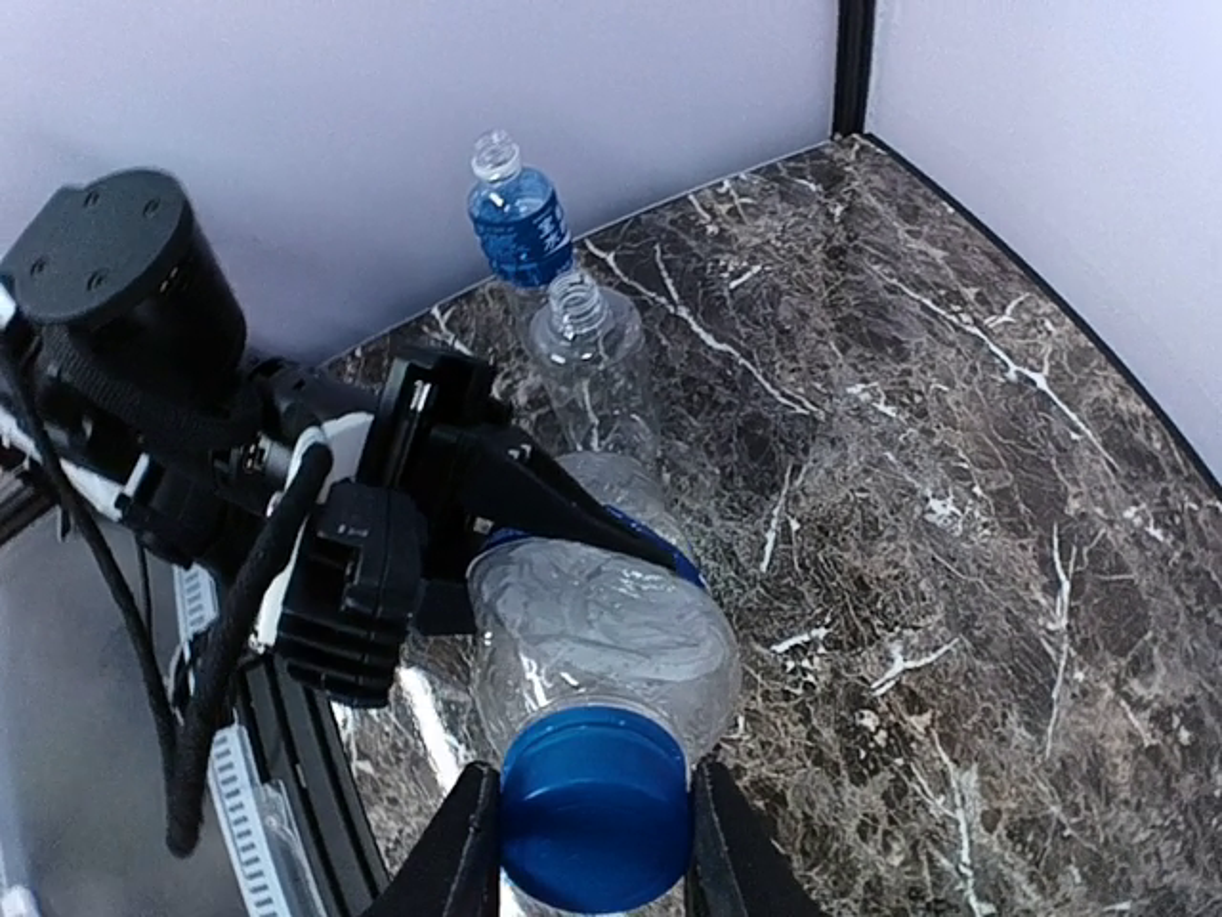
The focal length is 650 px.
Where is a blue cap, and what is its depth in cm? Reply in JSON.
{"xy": [596, 810], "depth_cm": 8.8}
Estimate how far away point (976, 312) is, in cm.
49.9
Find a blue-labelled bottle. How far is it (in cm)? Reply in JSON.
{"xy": [516, 211], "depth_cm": 41.1}
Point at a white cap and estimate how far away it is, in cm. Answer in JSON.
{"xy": [499, 157], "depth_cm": 39.1}
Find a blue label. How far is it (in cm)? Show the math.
Pixel: (527, 249)
Endpoints: (487, 259), (569, 233)
Apparent size = √((569 - 487)² + (259 - 233)²) = 86 px
Actual size ≈ 6.0 cm
Depth = focal length · actual size / apparent size = 650 · 6.0 / 86 = 45.3 cm
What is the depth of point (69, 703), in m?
0.454
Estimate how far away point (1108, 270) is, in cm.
44.1
